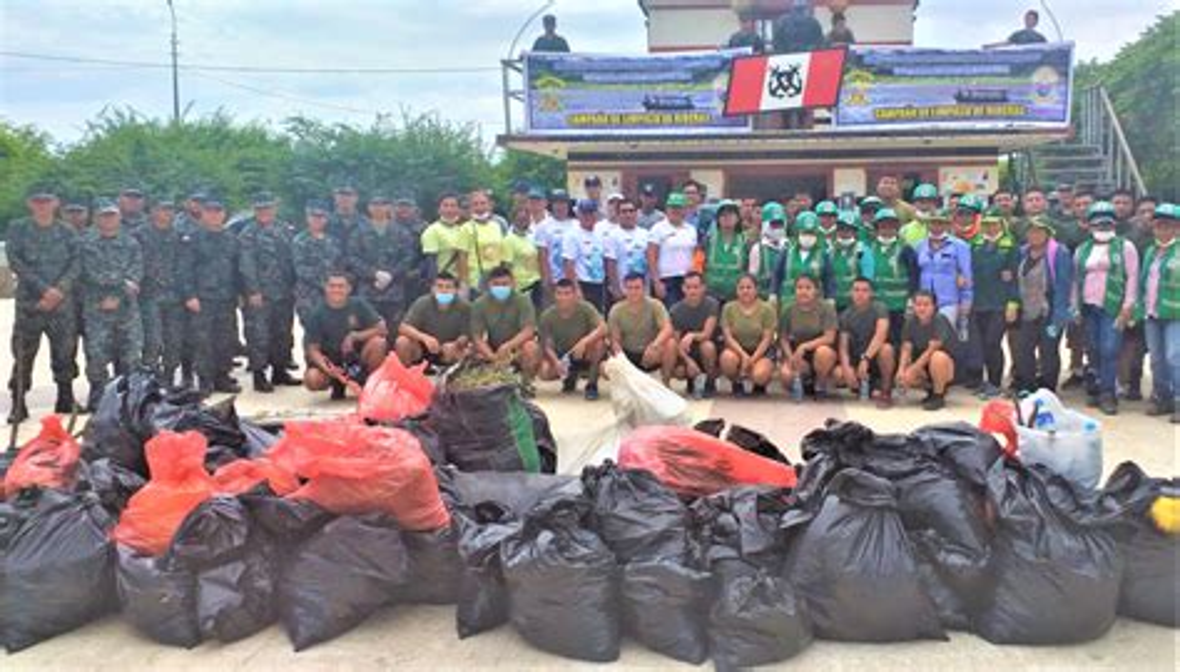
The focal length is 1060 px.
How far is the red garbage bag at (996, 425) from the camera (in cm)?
421.9
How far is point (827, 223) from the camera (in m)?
8.805
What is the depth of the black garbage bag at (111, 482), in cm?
416.4
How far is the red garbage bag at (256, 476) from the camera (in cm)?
410.2
